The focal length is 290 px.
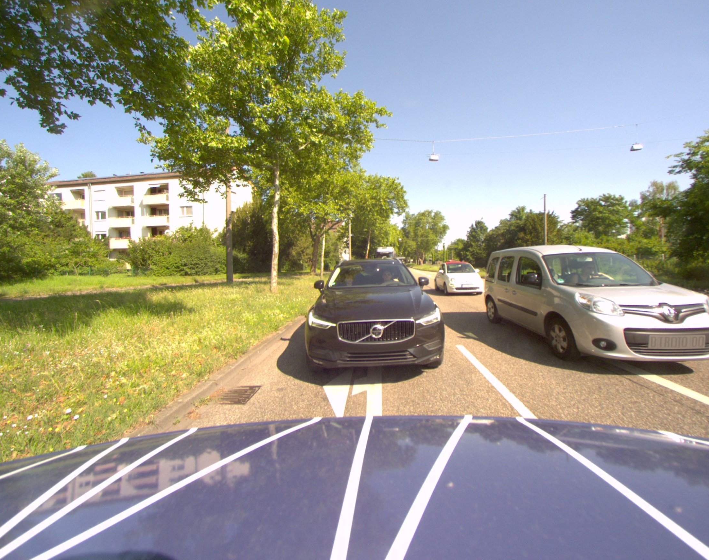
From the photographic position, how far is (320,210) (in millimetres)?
20924

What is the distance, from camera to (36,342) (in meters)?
6.19

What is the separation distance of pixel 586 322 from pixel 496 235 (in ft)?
181

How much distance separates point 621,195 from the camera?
45965 mm

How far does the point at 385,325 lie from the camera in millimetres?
3459

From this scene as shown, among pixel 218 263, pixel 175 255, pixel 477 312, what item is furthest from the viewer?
pixel 218 263

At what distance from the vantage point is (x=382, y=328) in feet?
11.2

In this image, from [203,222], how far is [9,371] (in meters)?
31.0

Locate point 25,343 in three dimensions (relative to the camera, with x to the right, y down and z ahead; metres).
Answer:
(-6.20, 1.19, 5.96)

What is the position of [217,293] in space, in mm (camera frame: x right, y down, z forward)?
(-6247, 600, 13920)

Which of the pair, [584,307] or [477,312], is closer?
[584,307]

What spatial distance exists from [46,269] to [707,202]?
39.4 meters

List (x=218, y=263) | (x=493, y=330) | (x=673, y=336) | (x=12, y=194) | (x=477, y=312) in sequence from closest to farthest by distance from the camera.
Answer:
(x=673, y=336), (x=493, y=330), (x=477, y=312), (x=12, y=194), (x=218, y=263)

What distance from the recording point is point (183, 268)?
27464 mm

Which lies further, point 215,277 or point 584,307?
point 215,277

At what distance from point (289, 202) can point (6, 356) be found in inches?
678

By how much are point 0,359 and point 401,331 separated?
638cm

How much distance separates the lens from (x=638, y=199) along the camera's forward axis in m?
49.4

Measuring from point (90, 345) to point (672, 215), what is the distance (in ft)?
86.1

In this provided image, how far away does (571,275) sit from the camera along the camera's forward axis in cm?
544

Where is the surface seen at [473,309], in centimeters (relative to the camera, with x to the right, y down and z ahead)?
(402, 96, 961)

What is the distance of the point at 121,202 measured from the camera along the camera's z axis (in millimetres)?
39289

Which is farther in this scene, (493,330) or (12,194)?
(12,194)
